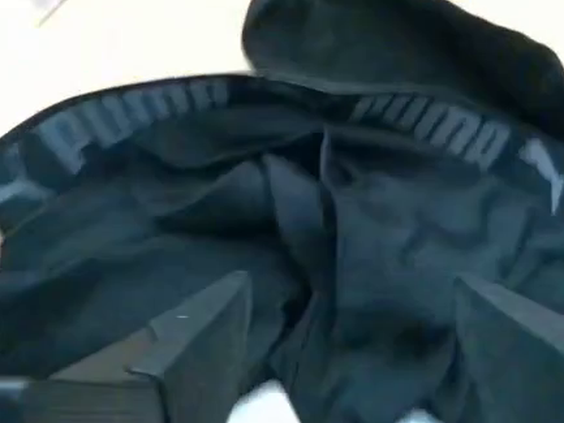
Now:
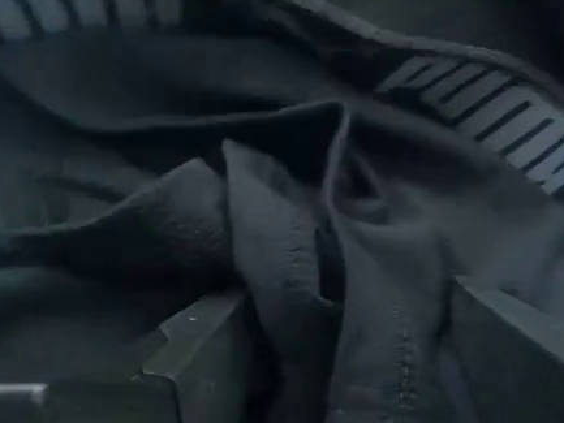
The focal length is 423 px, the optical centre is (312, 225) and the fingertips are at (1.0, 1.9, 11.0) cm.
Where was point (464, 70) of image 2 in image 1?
[398, 99]
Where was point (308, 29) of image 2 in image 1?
[300, 93]
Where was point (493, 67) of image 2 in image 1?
[413, 94]
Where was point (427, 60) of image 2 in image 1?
[371, 98]
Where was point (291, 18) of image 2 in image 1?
[289, 89]
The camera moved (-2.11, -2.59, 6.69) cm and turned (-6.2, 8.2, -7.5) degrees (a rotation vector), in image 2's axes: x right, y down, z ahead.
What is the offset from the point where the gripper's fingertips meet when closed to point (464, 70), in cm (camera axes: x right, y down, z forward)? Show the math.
Match in image 1: (398, 99)
Lens distortion: small
Corrected for the turn = (398, 99) rotated by (6.2, -8.2, 7.5) degrees = (357, 59)
Shift in x = 357 - 464 = -107 px
Pixels from centre = 357 - 312 = 45 px
Depth = (focal length * move right - pixels from centre * move ahead) / shift = (423 * (-2.11) - 45 * 6.69) / (-107) = (-892.53 - 301.05) / (-107) = -1193.58 / (-107) = 11.2 cm
Right of the camera = (x - centre x) * depth / focal length = (464 - 312) * 11.2 / 423 = 4.0 cm
Down from the camera = (y - centre y) * depth / focal length = (70 - 225) * 11.2 / 423 = -4.1 cm
From the fingertips = (right, down, depth) - fingertips = (4.0, -4.1, 11.2) - (1.0, 1.9, 11.0) = (3.0, -6.0, 0.2) cm
Between the fingers? no
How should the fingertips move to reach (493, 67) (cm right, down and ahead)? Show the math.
Match in image 1: (413, 94)
Lens distortion: small
Corrected for the turn = (413, 94) rotated by (6.2, -8.2, 7.5) degrees = (373, 57)
Shift in x = 373 - 493 = -120 px
Pixels from centre = 373 - 312 = 61 px
Depth = (focal length * move right - pixels from centre * move ahead) / shift = (423 * (-2.11) - 61 * 6.69) / (-120) = (-892.53 - 408.09) / (-120) = -1300.62 / (-120) = 10.8 cm
Right of the camera = (x - centre x) * depth / focal length = (493 - 312) * 10.8 / 423 = 4.6 cm
Down from the camera = (y - centre y) * depth / focal length = (67 - 225) * 10.8 / 423 = -4.0 cm
From the fingertips = (right, down, depth) - fingertips = (4.6, -4.0, 10.8) - (1.0, 1.9, 11.0) = (3.6, -5.9, -0.2) cm
Between the fingers? no
